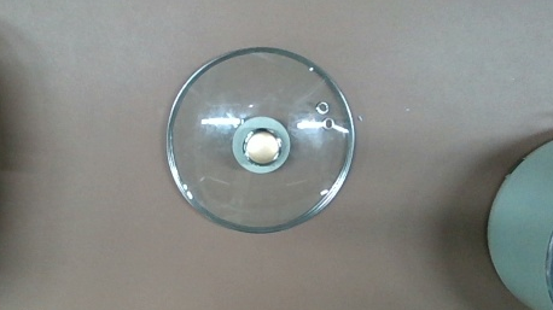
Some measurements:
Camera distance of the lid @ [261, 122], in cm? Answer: It's 56.7 centimeters away.
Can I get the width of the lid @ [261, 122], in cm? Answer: Probably around 23.9 centimeters.
